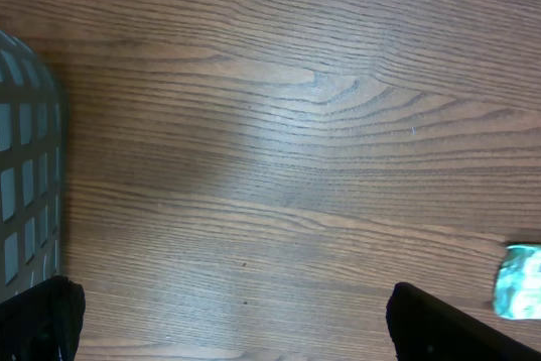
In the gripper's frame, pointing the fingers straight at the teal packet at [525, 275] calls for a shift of 29.6 cm right and 15.8 cm down.
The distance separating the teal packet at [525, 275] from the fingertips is 38.1 cm.
